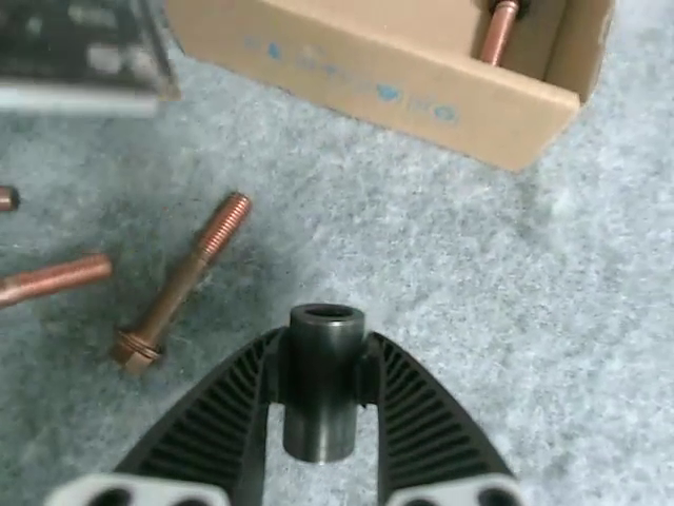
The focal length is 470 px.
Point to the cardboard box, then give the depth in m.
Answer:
(369, 79), 0.172 m

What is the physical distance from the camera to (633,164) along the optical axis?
20.1 cm

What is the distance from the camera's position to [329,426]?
0.368 ft

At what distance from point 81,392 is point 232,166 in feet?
0.327

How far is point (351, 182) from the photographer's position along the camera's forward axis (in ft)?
0.631

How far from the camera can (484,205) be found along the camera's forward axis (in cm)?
19.3

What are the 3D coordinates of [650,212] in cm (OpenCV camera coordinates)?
(12.4, -1.7, 19.6)

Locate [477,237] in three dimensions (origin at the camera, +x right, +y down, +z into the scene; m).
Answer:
(0.051, -0.006, 0.189)

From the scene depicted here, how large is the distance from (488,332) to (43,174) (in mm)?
183

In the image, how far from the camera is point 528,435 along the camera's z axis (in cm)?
17.2

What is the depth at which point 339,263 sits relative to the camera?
0.603 feet

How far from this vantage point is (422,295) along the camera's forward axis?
18.2 centimetres

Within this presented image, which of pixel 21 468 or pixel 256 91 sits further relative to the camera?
pixel 256 91

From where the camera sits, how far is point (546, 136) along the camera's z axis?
0.166 metres

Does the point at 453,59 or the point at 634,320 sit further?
the point at 634,320

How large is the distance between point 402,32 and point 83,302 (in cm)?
17.0

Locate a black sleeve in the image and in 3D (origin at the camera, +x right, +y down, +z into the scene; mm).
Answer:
(320, 395), at (-7, 33, 112)

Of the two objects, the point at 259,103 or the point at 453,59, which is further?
the point at 259,103

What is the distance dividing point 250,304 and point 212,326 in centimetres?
1.6
